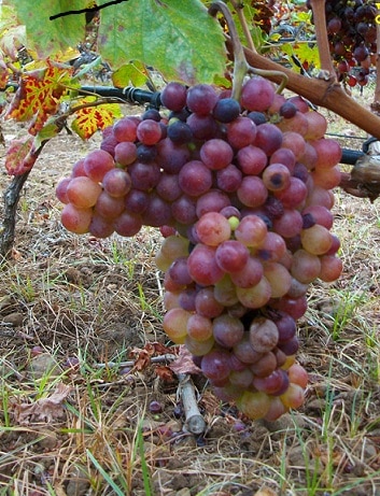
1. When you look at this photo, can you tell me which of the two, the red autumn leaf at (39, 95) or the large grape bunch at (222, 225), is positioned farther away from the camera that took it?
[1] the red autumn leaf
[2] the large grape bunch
[1]
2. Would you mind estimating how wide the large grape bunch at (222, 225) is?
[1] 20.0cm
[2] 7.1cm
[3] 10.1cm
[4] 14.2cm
[4]
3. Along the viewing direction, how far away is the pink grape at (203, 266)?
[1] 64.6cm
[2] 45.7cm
[2]
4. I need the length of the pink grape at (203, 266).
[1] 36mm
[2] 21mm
[2]
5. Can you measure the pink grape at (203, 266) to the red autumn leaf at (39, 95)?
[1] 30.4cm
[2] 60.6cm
[1]
